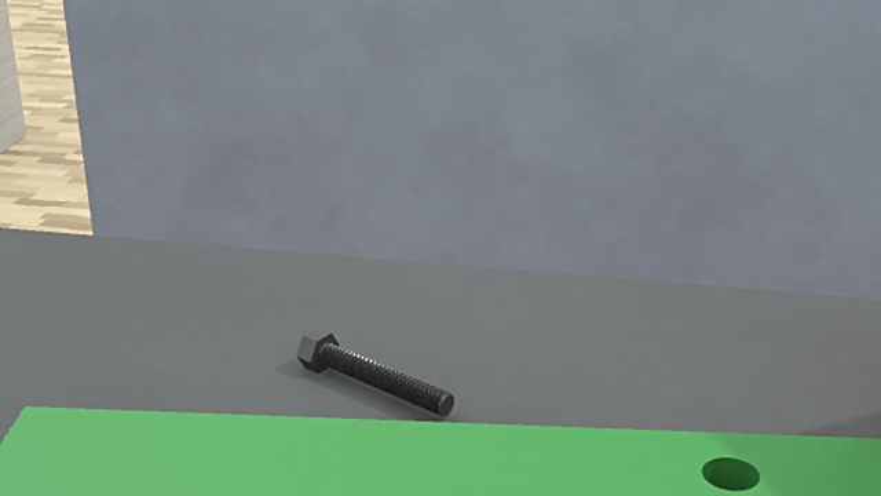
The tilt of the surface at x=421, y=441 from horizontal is 0°.
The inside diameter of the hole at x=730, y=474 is 1.0 cm.
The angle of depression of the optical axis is 26°.
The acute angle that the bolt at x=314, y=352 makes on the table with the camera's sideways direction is 38°.
